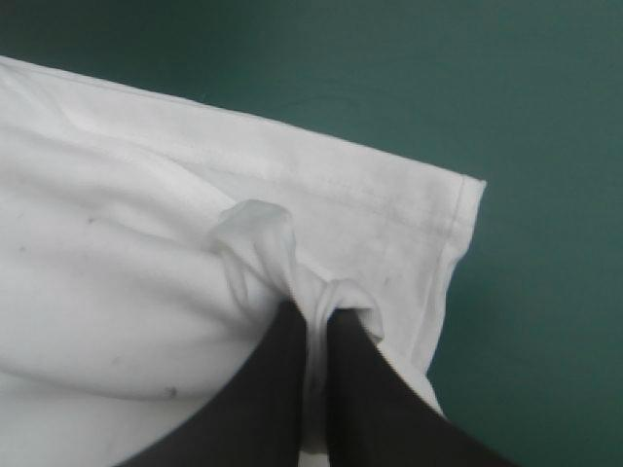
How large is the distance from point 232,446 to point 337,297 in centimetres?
6.0

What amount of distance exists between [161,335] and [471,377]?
0.11m

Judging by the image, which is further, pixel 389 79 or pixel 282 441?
pixel 389 79

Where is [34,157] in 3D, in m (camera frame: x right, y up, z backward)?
(-0.092, 0.018, -0.163)

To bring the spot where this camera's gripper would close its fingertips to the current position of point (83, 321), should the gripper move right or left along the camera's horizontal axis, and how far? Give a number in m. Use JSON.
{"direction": "left", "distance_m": 0.073}

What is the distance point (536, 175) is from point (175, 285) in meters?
0.13

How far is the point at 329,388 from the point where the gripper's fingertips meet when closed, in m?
0.03

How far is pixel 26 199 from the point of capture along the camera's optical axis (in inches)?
6.30

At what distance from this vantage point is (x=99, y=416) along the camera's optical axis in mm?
156

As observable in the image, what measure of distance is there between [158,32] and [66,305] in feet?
0.34

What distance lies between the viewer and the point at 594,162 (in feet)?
0.55

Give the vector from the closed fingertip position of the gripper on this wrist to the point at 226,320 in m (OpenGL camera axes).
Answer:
(-0.027, -0.001, -0.022)

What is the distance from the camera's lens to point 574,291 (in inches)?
6.54

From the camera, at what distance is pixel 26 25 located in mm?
187

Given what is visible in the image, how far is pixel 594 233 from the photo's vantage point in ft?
0.54

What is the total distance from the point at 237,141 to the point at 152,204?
1.47 inches

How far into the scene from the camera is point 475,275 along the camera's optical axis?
0.17 meters

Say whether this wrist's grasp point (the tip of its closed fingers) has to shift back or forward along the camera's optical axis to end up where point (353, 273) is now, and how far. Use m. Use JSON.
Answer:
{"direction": "forward", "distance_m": 0.047}

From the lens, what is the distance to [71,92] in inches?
6.98

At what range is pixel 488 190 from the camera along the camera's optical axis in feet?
0.56

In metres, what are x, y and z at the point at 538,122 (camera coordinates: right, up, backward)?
(0.079, 0.031, -0.168)

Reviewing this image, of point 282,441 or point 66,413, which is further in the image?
point 66,413

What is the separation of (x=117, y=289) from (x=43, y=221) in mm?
34

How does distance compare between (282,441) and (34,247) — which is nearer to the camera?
(282,441)

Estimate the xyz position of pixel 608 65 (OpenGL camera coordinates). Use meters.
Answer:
(0.102, 0.050, -0.166)
